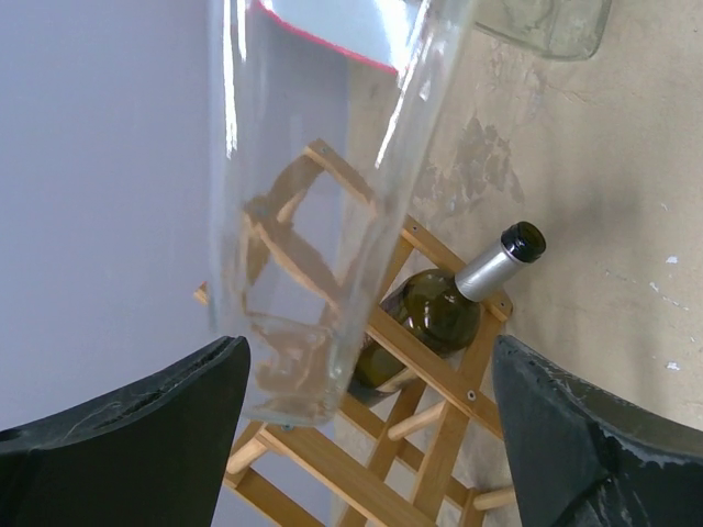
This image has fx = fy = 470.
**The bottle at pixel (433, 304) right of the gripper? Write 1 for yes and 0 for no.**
1

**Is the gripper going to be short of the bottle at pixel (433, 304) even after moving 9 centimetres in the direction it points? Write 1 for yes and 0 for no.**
1

